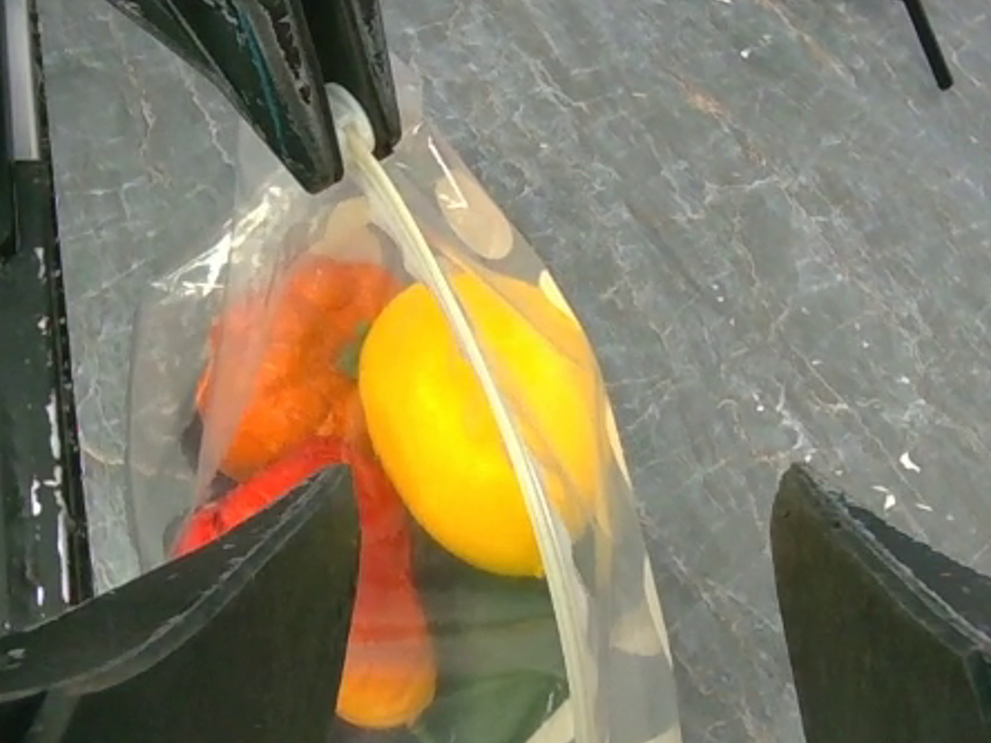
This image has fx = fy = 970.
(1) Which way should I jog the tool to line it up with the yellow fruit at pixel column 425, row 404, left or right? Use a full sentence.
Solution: Relative to the end effector, the yellow fruit at pixel column 425, row 404 falls on the left.
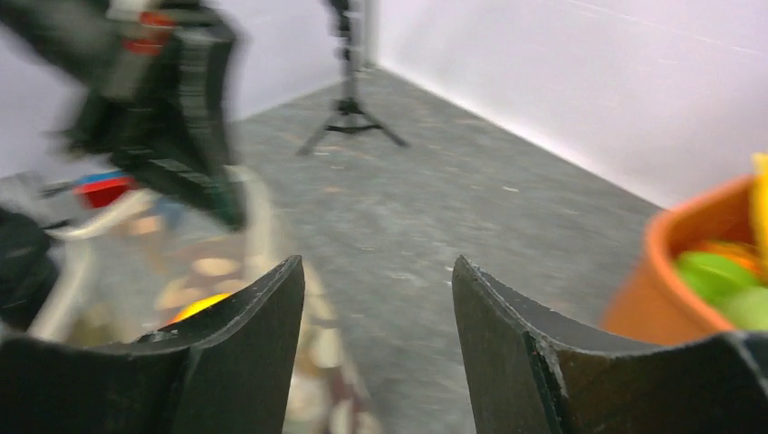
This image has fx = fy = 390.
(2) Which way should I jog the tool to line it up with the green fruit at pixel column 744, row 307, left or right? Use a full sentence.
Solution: Relative to the end effector, the green fruit at pixel column 744, row 307 falls on the right.
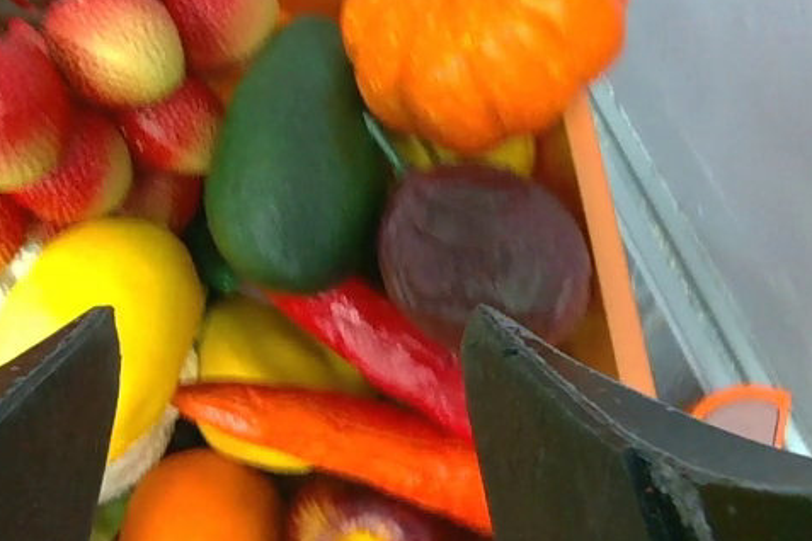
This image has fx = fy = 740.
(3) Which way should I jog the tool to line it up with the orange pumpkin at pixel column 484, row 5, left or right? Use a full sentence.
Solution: Relative to the end effector, the orange pumpkin at pixel column 484, row 5 falls on the right.
